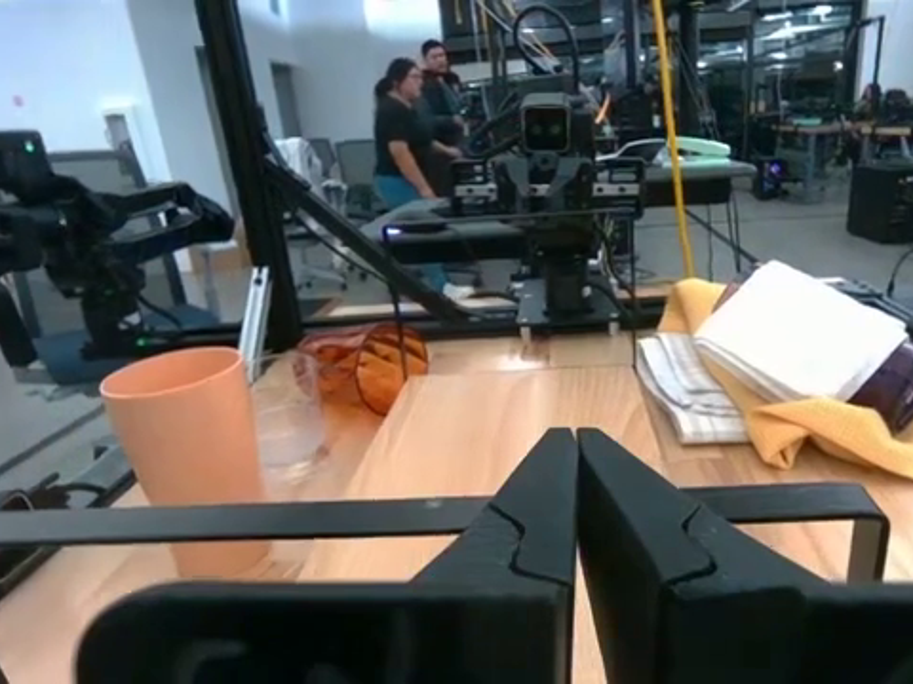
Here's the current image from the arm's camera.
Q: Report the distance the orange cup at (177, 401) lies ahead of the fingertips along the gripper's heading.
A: about 20.9 cm
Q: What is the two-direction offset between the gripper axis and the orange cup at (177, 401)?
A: 19.9 cm to the left; 9.2 cm down
